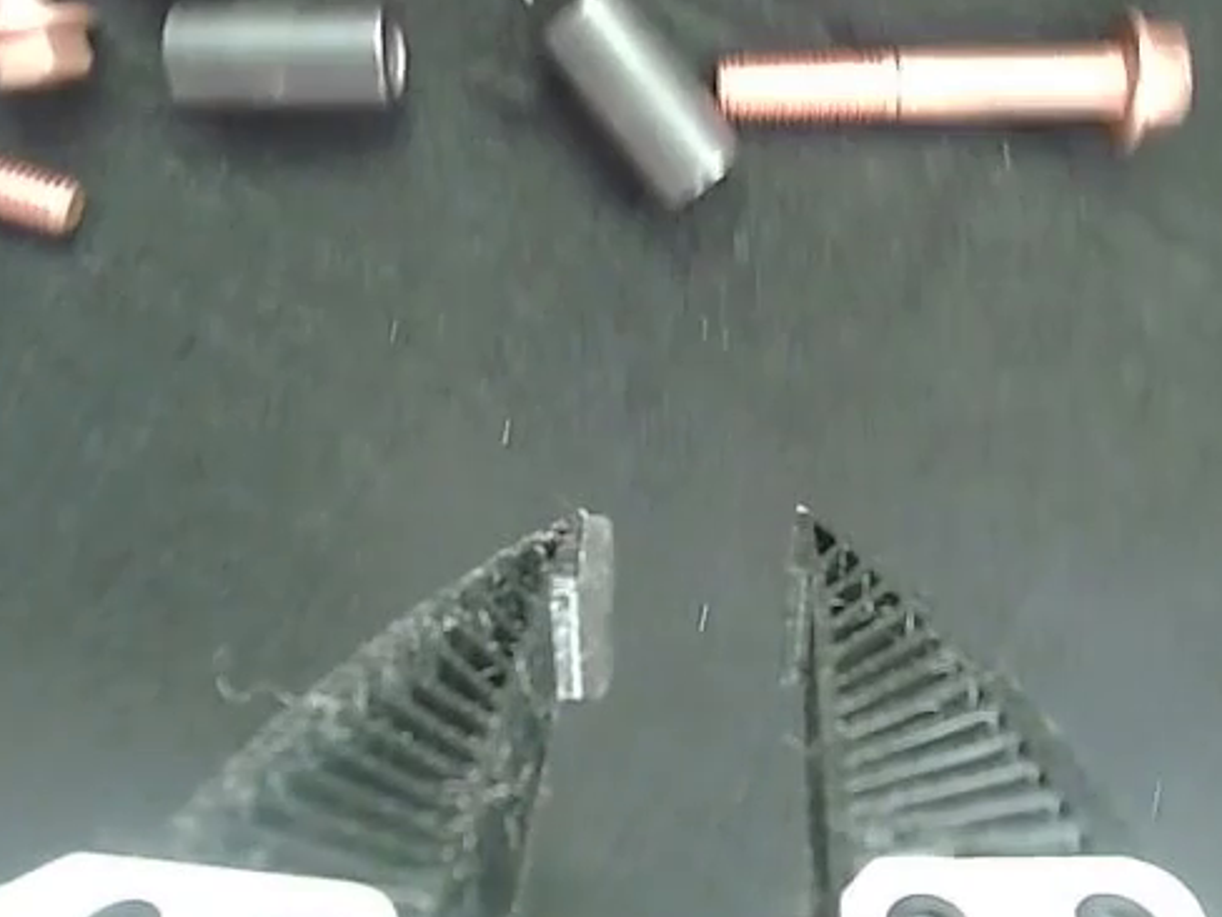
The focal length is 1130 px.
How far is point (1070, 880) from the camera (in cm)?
7.8
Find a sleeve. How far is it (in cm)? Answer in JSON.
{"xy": [634, 91], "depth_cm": 18.5}
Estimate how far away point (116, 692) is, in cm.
22.9
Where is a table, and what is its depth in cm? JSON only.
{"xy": [1108, 417], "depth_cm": 21.3}
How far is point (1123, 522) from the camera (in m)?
0.219
